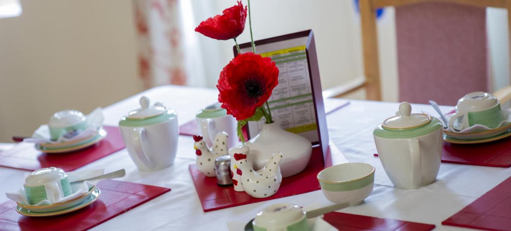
Q1. Give me the depth of the white teapot at (410, 147). Answer in a sentence.
A1. The white teapot at (410, 147) sits about 4.7 feet away.

Q2. How far is the white napkin at (74, 188) from where the picture was taken? Answer in a sentence.
A2. I'd estimate 5.5 feet.

Q3. Estimate the camera's range to the saucer at (63, 212). Tell me briefly.
A3. Approximately 5.2 feet.

